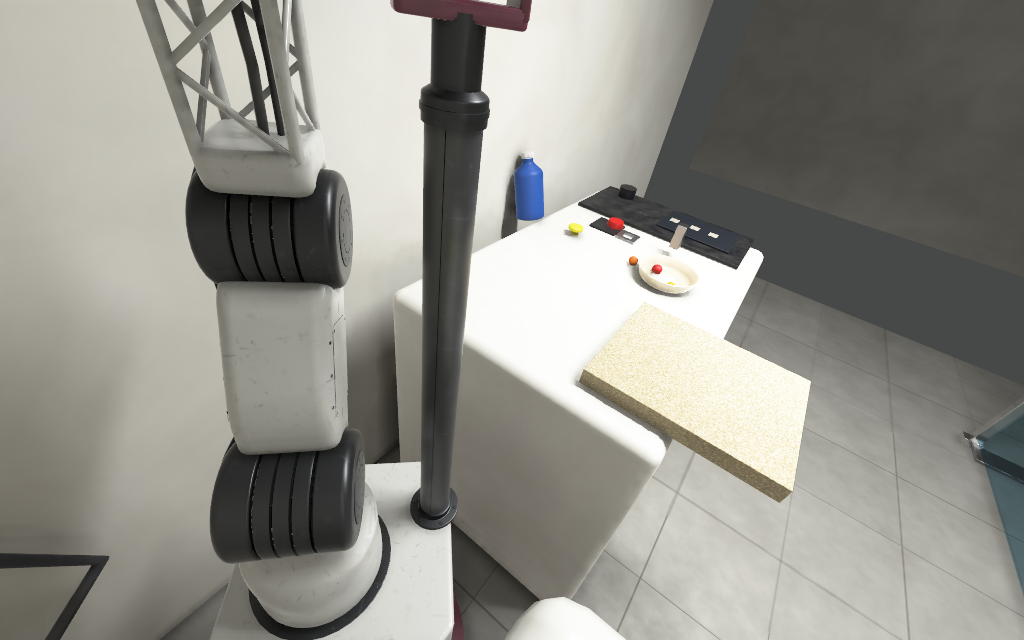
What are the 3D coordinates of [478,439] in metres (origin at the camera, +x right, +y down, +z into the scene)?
(-0.087, 0.311, 1.064)

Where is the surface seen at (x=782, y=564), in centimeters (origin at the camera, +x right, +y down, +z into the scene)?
(98.7, 89.2, 149.0)

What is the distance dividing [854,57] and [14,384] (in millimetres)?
6146

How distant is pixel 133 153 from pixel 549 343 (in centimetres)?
78.3

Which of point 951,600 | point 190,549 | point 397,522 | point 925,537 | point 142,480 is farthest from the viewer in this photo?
point 925,537

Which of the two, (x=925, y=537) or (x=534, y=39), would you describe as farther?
(x=925, y=537)

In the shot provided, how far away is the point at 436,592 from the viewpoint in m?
0.67

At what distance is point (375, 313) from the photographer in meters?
1.18

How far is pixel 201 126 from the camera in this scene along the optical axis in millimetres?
370

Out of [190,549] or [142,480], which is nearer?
[142,480]

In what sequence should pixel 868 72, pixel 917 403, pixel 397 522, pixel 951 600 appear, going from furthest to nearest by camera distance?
pixel 868 72, pixel 917 403, pixel 951 600, pixel 397 522

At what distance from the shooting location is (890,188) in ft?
14.45

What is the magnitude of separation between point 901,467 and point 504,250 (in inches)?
85.99

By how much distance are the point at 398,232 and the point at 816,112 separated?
17.657 feet

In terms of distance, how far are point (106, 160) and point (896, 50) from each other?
5959 mm

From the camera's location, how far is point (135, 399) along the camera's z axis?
75.7 cm

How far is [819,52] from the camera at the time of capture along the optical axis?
427.1 centimetres

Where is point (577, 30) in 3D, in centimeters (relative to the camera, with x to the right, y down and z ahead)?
(21.3, -94.1, 132.9)

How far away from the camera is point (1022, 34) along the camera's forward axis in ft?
11.48

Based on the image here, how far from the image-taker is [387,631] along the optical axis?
0.62 metres

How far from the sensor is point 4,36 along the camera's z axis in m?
0.46

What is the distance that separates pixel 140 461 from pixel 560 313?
0.94m
